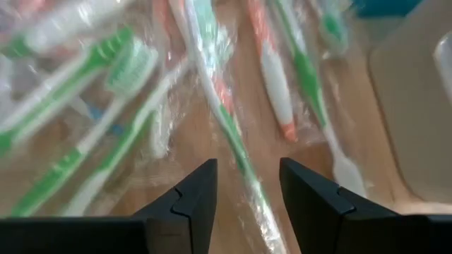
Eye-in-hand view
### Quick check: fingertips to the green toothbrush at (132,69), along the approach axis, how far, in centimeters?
about 2.4 cm

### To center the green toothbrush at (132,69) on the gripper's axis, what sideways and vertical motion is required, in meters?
0.061 m left; 0.042 m up

